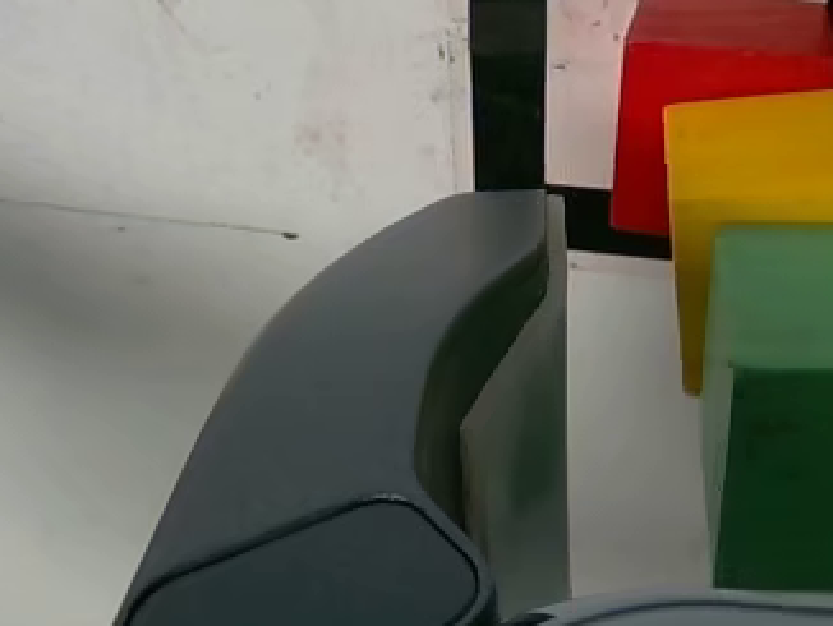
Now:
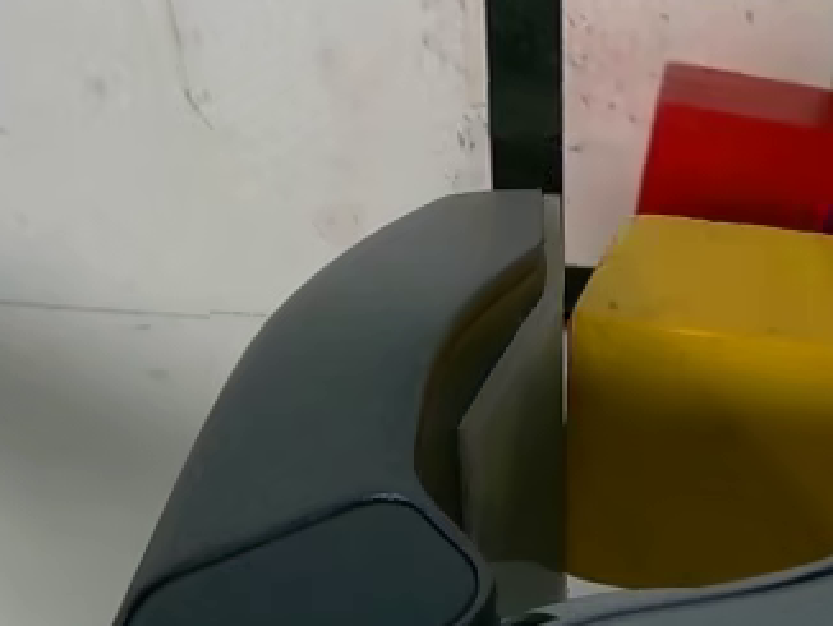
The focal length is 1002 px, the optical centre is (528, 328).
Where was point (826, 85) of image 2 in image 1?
[819, 11]
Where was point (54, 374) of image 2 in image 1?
[36, 271]
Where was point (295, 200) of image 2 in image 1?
[271, 107]
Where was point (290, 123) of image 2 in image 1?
[265, 28]
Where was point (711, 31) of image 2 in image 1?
out of view
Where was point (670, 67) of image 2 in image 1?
out of view
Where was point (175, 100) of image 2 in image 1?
[146, 0]
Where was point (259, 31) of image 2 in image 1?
out of view
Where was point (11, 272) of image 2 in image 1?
out of view
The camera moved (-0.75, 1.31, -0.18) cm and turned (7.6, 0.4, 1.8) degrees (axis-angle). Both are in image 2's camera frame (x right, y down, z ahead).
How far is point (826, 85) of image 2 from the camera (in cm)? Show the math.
Same point in image 1: (819, 11)
Lens distortion: small
Without the rotation = (819, 11) rotated by (-7.6, -0.4, -1.8) degrees = (794, 144)
Parallax in y = 144 - 85 = 59 px
Pixels from centre = 144 - 328 = -184 px
Depth = (focal length * move down - pixels from centre * move ahead) / parallax = (1002 * 1.31 - (-184) * (-0.18)) / 59 = (1312.62 - 33.12) / 59 = 1279.5 / 59 = 21.7 cm
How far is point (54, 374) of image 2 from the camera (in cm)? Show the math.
Same point in image 1: (36, 271)
Lens distortion: small
Without the rotation = (36, 271) rotated by (-7.6, -0.4, -1.8) degrees = (27, 420)
Parallax in y = 420 - 374 = 46 px
Pixels from centre = 420 - 328 = 92 px
Depth = (focal length * move down - pixels from centre * move ahead) / parallax = (1002 * 1.31 - 92 * (-0.18)) / 46 = (1312.62 - (-16.56)) / 46 = 1329.18 / 46 = 28.9 cm
